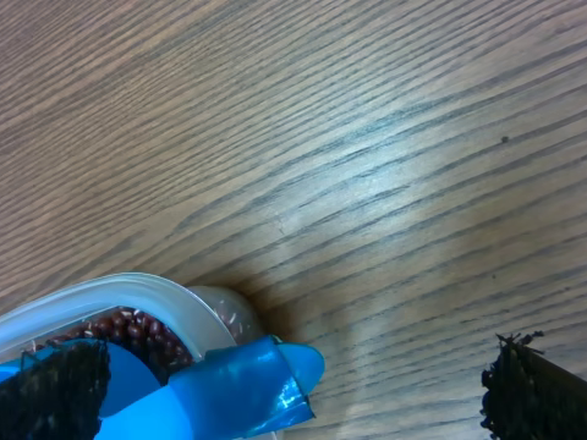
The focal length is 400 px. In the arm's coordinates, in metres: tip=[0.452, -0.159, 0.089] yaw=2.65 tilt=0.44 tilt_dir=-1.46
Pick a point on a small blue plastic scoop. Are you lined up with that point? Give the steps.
Small blue plastic scoop: pixel (235, 397)
Spot straight below the gripper: (356, 279)
Gap right in the image: about -0.023 m
Gap up in the image: about -0.018 m
Image right, in the arm's axes = (cos(yaw), sin(yaw)) = (cos(2.65), sin(2.65)) = (-0.882, 0.472)
Image up, in the arm's axes = (-sin(yaw), cos(yaw)) = (-0.472, -0.882)
Move = gap right * image right + gap up * image up = -0.023 * (-0.882, 0.472) + (-0.018) * (-0.472, -0.882) = (0.029, 0.005) m
Target = tip + move = (0.452, -0.159) + (0.029, 0.005) = (0.481, -0.154) m
Distance to move = sqrt(0.029^2 + 0.005^2) = 0.029 m
Lined up (within 0.02 m)? 0.029 >= 0.02, so no
